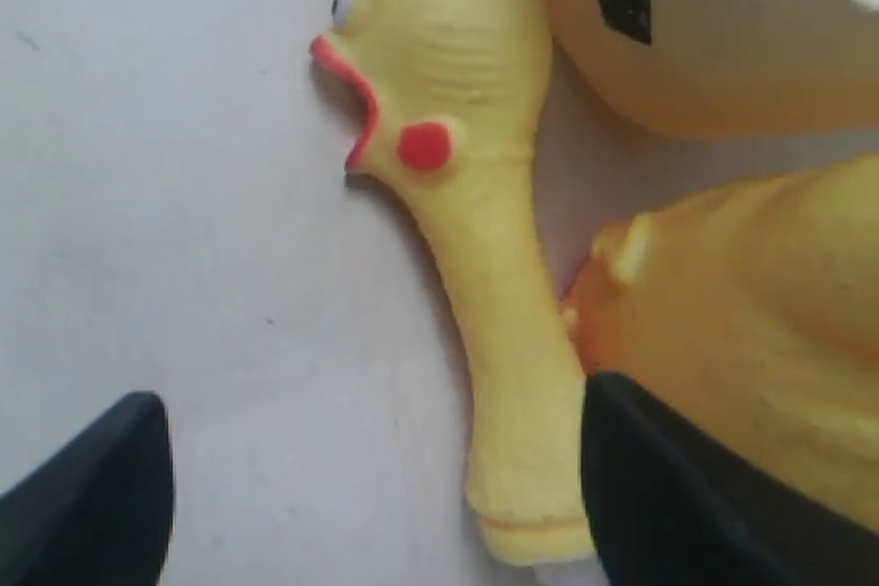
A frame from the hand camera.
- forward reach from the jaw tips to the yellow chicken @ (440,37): 0.08 m
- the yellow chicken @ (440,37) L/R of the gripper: Right
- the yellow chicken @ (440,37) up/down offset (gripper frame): Up 0.05 m
